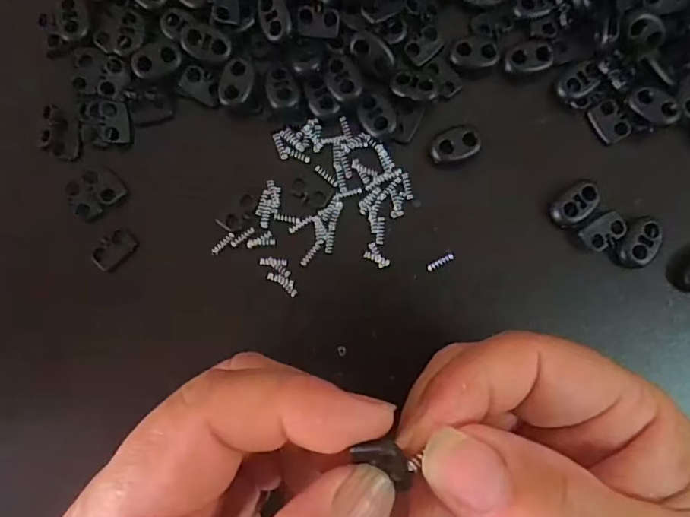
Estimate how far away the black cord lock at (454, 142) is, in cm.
21.3
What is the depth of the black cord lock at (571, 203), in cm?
20.9
